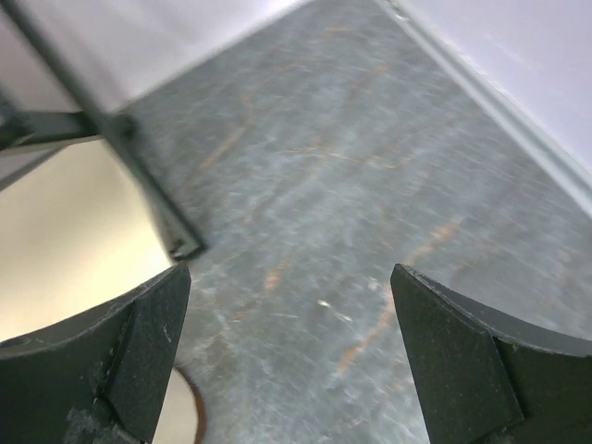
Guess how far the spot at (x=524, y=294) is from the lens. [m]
0.289 metres.
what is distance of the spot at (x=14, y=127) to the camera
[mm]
194 millimetres.
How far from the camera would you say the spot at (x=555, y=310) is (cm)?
27.9 centimetres.
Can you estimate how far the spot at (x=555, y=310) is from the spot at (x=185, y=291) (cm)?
28.4 centimetres.
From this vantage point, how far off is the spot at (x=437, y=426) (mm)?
104 millimetres.
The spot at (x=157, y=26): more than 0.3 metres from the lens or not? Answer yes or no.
Yes.
